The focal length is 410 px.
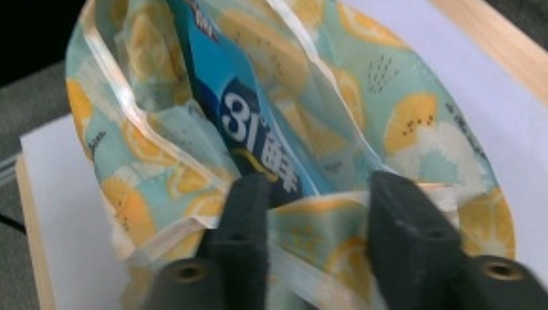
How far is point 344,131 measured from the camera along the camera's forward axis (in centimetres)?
18.2

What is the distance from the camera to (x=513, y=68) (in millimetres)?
450

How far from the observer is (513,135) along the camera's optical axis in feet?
1.282

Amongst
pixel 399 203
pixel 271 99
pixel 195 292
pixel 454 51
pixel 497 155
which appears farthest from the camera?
pixel 454 51

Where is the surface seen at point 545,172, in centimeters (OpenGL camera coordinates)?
(24.7, -1.6, -36.6)

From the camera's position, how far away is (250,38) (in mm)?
190

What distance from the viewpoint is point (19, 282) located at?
43.87 inches

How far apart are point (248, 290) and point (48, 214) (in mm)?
415

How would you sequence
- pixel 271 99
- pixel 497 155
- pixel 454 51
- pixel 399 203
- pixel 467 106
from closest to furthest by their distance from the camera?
pixel 399 203
pixel 271 99
pixel 497 155
pixel 467 106
pixel 454 51

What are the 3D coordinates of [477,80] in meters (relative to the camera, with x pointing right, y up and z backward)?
(0.214, 0.078, -0.432)

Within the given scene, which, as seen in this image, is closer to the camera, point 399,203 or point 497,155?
point 399,203

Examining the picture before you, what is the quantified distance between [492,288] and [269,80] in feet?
0.478

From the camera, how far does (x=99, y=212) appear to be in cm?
41.2

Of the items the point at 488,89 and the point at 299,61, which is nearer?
the point at 299,61

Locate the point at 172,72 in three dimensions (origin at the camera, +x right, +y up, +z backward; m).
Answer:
(-0.046, 0.037, -0.192)

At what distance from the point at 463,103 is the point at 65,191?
1.383ft

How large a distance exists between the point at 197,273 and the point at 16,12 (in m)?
1.424

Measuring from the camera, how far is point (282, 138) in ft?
0.569

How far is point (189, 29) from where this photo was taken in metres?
0.192

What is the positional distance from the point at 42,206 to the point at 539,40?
144.5 cm

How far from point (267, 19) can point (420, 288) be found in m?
0.156

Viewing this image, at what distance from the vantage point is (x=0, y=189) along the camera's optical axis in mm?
1274

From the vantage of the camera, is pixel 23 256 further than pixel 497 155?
Yes
